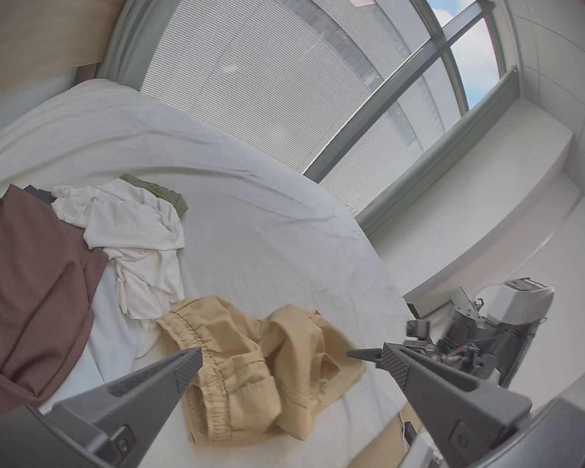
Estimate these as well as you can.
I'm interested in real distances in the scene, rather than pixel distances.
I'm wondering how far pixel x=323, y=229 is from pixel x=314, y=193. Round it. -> I get 42 cm.
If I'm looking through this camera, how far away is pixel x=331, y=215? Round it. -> The camera is 118 cm from pixel x=331, y=215.
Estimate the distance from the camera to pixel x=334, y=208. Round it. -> Approximately 133 cm.
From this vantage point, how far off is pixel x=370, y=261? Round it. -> It's about 108 cm away.
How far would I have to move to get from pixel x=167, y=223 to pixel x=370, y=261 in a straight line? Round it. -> Approximately 104 cm.
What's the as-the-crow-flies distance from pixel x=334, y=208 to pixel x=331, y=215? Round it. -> I get 18 cm.
